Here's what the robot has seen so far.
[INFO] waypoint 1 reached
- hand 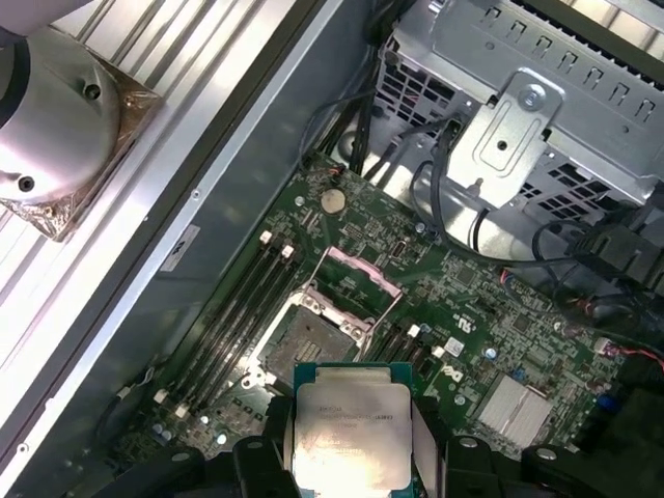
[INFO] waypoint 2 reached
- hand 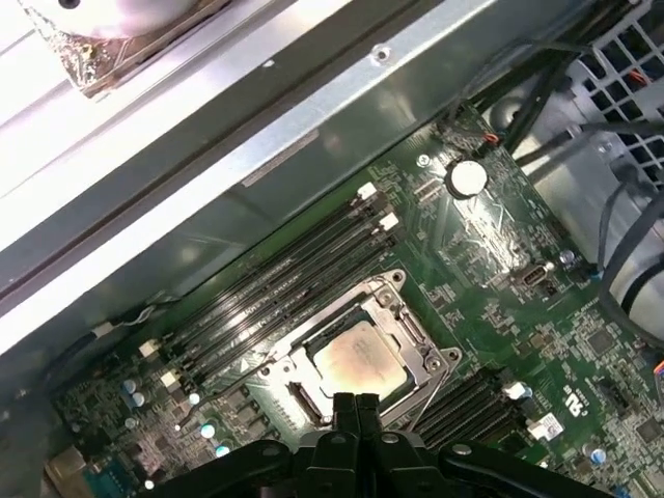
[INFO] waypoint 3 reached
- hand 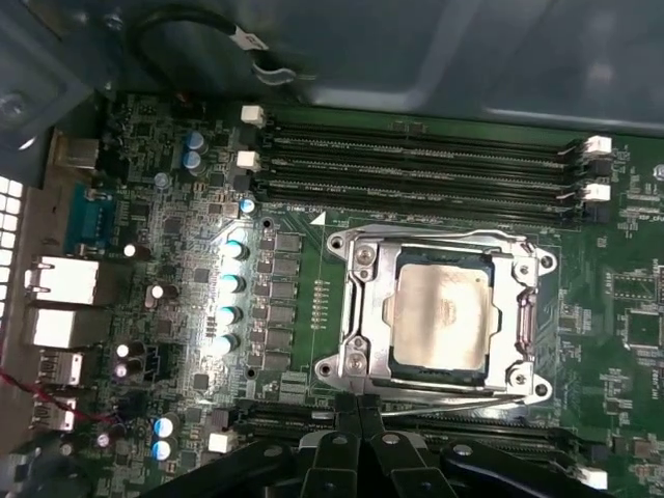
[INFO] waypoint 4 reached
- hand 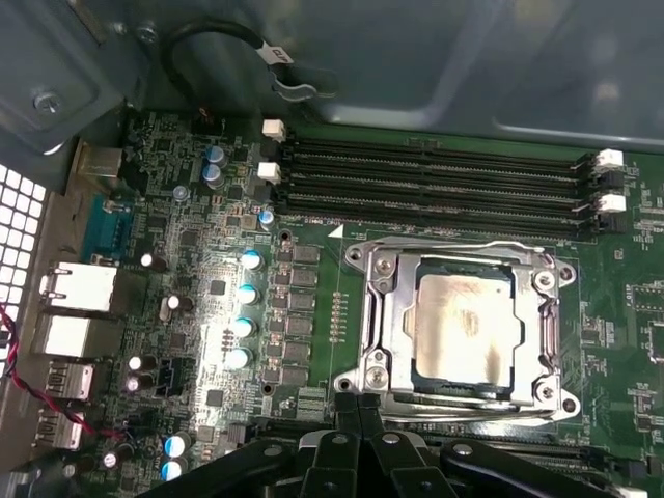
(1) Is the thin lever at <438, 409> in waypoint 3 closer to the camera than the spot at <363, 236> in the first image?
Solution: yes
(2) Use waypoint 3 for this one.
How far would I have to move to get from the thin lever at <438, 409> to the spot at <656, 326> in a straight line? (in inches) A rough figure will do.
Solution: 4 in
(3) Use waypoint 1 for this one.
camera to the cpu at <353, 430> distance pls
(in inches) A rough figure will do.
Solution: 6 in
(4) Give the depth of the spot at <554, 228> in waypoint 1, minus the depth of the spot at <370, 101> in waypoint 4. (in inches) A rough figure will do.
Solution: 6 in
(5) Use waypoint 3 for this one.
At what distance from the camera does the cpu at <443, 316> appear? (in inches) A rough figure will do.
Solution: 7 in
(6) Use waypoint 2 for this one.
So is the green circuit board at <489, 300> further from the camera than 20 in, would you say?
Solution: no
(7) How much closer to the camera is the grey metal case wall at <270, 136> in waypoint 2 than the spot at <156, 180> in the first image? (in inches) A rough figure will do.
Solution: 11 in
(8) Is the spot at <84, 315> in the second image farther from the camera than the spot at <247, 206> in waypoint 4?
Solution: no
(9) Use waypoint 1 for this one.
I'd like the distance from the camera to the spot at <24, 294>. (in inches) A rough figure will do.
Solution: 14 in
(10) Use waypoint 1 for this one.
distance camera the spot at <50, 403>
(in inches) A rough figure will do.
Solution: 7 in
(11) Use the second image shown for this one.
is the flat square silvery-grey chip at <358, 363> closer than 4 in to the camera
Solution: no
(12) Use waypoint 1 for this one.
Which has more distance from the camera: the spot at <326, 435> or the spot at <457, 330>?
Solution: the spot at <457, 330>
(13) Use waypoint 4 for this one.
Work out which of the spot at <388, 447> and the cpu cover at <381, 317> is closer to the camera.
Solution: the spot at <388, 447>
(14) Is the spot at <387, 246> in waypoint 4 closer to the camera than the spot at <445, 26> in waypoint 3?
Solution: no
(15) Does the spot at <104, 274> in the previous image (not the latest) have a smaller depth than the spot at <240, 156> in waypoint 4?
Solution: yes
